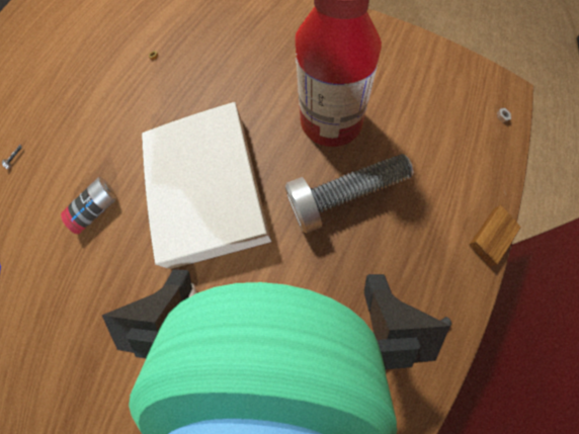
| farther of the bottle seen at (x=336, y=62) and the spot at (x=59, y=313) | the spot at (x=59, y=313) |
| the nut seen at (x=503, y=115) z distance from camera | 10 inches |
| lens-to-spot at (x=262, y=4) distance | 12 inches |
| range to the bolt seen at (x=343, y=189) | 8 inches |
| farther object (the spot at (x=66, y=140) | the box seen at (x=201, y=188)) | the spot at (x=66, y=140) |
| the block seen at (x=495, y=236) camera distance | 8 inches |
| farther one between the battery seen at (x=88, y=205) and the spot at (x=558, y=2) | the spot at (x=558, y=2) |
